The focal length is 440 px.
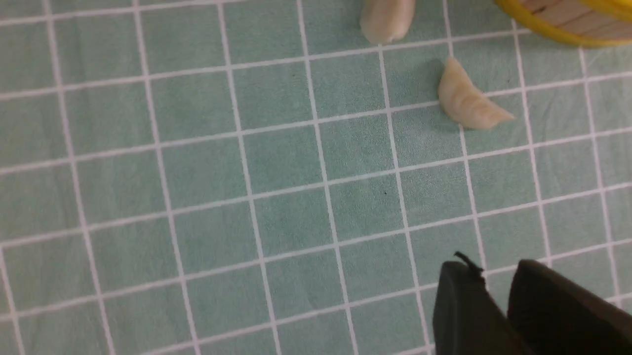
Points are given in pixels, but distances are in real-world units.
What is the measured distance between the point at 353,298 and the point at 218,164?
122 millimetres

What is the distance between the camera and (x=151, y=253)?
268 millimetres

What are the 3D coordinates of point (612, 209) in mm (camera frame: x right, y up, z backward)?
(215, -19, -327)

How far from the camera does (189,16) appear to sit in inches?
10.80

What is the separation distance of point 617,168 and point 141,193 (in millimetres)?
332

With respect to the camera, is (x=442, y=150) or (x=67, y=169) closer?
(x=67, y=169)

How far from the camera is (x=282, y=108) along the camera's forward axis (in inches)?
11.17

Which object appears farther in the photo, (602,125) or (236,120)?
(602,125)

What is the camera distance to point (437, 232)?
0.301 m

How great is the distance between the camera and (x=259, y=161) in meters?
0.280

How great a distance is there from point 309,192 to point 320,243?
0.034 meters

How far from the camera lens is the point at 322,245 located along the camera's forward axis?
0.286 m

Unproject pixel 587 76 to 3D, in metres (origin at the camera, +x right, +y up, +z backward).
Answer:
(0.197, 0.079, -0.328)

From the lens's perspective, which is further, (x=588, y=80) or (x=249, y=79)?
(x=588, y=80)

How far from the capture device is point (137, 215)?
0.874 ft

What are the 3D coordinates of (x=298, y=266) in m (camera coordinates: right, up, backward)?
(-0.013, -0.053, -0.284)

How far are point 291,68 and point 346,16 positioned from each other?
5.2 cm

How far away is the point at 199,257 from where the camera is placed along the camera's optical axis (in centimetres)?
27.3

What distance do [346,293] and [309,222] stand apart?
0.052 meters

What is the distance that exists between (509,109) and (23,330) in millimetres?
337

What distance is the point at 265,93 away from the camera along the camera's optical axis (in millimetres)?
282
